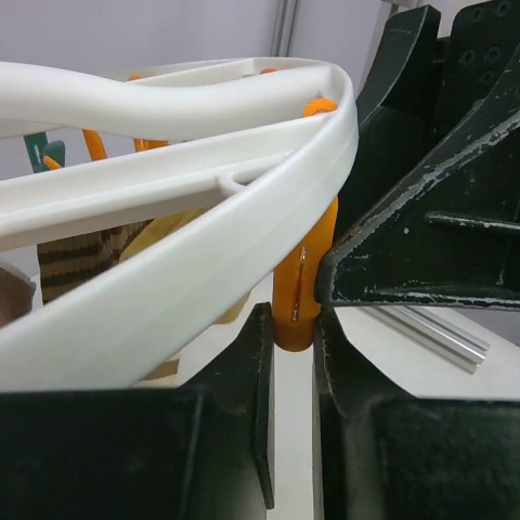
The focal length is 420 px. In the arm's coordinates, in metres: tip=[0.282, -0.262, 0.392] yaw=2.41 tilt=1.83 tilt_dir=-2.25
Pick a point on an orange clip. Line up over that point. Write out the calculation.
Orange clip: pixel (297, 282)
Going straight down, the gripper lands at: (294, 315)
Offset right in the image ≈ -0.004 m
Offset up in the image ≈ -0.017 m, ignoring height (the point only appears above the landing spot because of the viewpoint)
Image right, in the arm's axes = (cos(yaw), sin(yaw)) = (cos(2.41), sin(2.41)) = (-0.744, 0.668)
Image up, in the arm's axes = (-sin(yaw), cos(yaw)) = (-0.668, -0.744)
Move = offset right × image right + offset up × image up = -0.004 × (-0.744, 0.668) + (-0.017) × (-0.668, -0.744) = (0.014, 0.010) m
Goal = tip + move = (0.282, -0.262) + (0.014, 0.010) = (0.296, -0.252) m
Distance to move = √(0.014² + 0.010²) = 0.017 m
Lined up already (within 0.02 m)? 0.017 < 0.02, so yes
